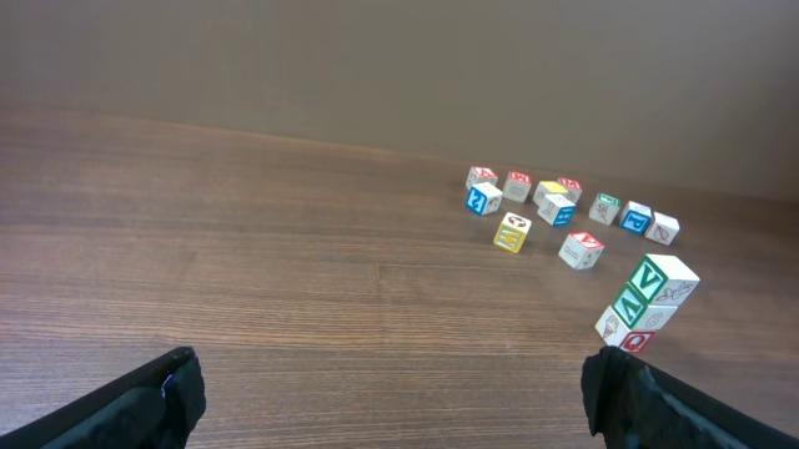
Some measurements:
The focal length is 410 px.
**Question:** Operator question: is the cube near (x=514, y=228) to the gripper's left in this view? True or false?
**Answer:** false

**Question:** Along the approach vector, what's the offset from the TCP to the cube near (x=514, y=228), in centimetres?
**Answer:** Something like 32.7cm.

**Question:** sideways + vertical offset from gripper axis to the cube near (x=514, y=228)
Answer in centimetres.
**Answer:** You'd move 12.5cm to the right and 12.7cm down.

